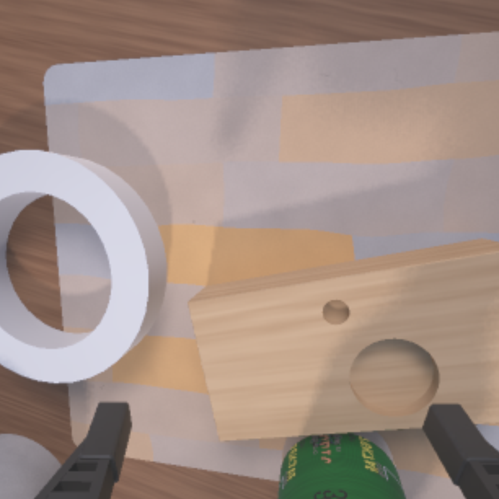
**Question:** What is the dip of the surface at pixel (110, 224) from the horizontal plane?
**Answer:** 0 degrees

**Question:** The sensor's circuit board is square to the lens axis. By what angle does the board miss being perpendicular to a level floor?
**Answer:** 80 degrees

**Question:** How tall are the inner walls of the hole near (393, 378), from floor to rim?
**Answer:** 0.7 cm

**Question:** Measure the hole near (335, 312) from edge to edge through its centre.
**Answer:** 1.0 cm

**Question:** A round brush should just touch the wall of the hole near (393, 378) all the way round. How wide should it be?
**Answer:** 3.2 cm

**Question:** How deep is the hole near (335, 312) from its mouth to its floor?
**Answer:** 0.5 cm

